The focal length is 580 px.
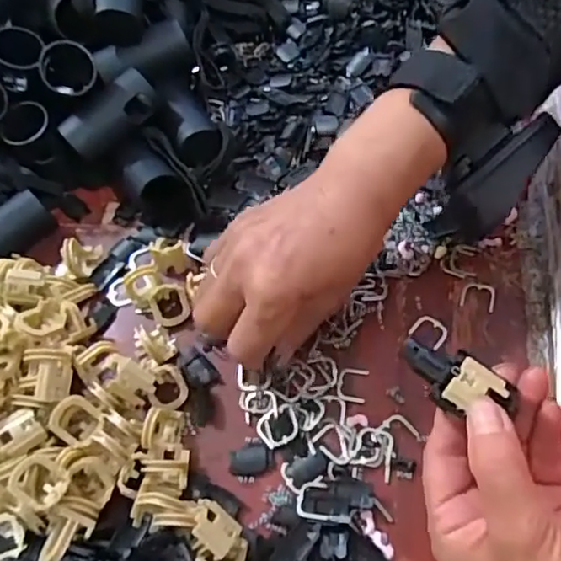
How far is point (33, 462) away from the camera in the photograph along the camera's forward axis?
287mm

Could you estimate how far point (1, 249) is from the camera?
0.372 m

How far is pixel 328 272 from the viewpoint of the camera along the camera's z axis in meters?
0.278

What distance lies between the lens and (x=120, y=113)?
35.9cm

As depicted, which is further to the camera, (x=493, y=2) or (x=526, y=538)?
(x=493, y=2)

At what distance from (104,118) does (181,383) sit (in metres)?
0.167

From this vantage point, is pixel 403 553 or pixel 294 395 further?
pixel 294 395

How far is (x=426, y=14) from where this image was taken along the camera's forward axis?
40.5 centimetres

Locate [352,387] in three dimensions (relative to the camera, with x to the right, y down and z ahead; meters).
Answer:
(0.040, 0.058, 0.317)

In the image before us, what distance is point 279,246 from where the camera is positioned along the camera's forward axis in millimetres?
275

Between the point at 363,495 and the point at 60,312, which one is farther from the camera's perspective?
the point at 60,312

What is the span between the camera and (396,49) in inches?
15.53

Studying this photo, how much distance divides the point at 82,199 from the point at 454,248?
0.250 metres

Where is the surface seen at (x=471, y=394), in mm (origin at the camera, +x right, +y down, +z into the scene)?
(77, 46, 233)

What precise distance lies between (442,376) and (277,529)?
0.116 metres

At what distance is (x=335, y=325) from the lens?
12.96 inches

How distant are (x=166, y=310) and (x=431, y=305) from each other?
15.7 cm

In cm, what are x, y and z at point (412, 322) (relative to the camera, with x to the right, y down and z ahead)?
(7.5, 2.4, 32.8)

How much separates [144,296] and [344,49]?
221 millimetres

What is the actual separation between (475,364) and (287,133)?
0.207 m

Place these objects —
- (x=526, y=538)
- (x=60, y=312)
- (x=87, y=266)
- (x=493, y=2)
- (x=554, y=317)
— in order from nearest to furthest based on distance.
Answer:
(x=526, y=538)
(x=493, y=2)
(x=554, y=317)
(x=60, y=312)
(x=87, y=266)

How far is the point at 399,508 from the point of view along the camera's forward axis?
11.34 inches

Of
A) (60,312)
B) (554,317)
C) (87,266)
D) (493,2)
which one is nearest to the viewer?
(493,2)
